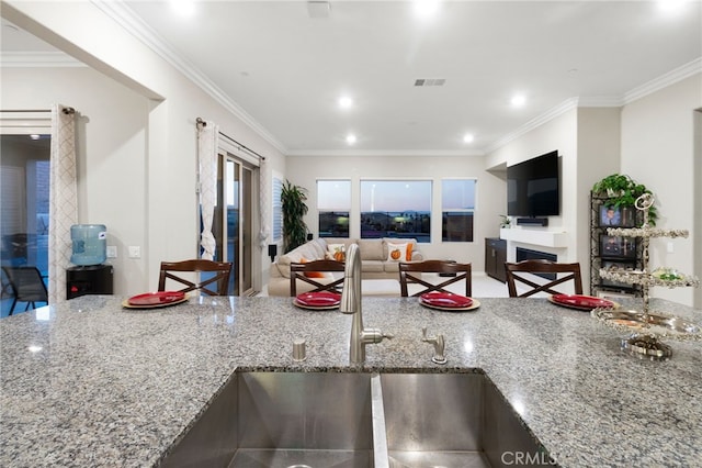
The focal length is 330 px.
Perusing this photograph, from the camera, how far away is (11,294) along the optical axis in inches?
122

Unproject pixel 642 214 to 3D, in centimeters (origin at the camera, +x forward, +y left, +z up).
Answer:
(386, -344, 23)

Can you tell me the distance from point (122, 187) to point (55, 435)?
293 centimetres

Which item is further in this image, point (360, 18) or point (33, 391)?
point (360, 18)

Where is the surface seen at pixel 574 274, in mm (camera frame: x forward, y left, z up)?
(1941, -1325, -238)

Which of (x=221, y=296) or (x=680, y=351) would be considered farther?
(x=221, y=296)

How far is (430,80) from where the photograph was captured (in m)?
3.62

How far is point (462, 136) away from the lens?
605 cm

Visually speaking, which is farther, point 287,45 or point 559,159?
point 559,159

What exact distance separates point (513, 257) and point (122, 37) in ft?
20.6

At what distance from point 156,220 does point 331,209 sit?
4787 mm

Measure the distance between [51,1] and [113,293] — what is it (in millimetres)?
2230

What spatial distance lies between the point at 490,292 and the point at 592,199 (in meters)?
2.19

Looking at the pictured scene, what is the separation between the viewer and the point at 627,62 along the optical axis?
324 cm

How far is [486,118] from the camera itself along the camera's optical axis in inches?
194

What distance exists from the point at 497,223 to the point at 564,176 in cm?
282

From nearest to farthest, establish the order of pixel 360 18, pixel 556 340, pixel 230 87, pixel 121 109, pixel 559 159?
1. pixel 556 340
2. pixel 360 18
3. pixel 121 109
4. pixel 230 87
5. pixel 559 159

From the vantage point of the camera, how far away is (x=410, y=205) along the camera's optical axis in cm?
759

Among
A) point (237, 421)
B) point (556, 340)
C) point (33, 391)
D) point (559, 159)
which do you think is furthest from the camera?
point (559, 159)

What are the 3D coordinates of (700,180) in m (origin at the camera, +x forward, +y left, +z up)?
(3.38, -3.61, 0.55)

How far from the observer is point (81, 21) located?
6.87ft

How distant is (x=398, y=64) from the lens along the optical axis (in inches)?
127

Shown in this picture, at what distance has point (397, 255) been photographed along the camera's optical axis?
639 cm
